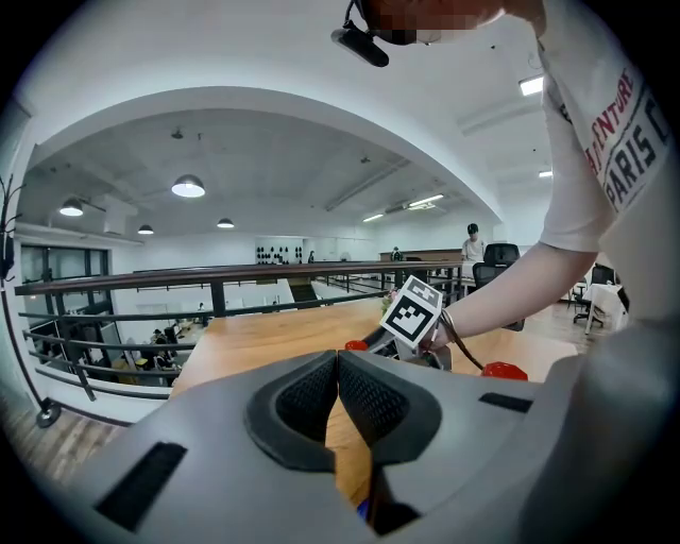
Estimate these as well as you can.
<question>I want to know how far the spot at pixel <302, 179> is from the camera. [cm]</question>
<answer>381 cm</answer>
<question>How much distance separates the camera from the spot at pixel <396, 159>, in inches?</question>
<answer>117 in</answer>
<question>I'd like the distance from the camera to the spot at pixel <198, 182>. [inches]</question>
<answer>65 in</answer>
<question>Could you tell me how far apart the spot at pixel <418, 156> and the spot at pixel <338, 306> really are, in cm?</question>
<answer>168 cm</answer>
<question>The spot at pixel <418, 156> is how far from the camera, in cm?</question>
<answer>133 cm</answer>
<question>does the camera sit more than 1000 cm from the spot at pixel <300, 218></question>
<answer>no</answer>
